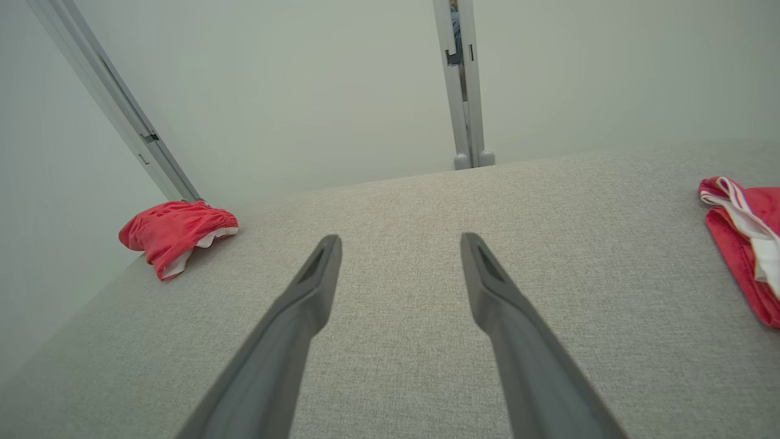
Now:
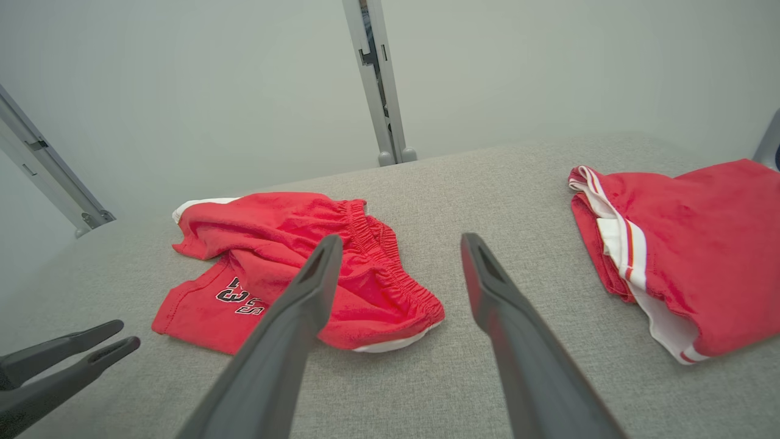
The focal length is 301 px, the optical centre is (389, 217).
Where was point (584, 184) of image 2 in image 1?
[722, 198]
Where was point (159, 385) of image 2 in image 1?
hidden
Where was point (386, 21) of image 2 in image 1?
[475, 20]
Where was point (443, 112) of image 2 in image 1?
[528, 114]
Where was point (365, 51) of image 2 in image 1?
[451, 52]
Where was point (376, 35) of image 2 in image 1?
[464, 35]
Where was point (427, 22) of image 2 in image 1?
[519, 20]
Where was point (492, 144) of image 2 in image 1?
[582, 149]
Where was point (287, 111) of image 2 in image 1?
[368, 112]
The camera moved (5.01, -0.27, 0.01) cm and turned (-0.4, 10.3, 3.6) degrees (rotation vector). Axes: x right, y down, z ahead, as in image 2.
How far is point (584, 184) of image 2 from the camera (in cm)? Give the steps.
Same point in image 1: (722, 198)
Lens distortion: too large to triangulate
Estimated depth ~ 32.6 cm
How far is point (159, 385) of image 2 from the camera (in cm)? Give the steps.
Same point in image 1: hidden, so can't triangulate
Estimated depth ~ 25.2 cm
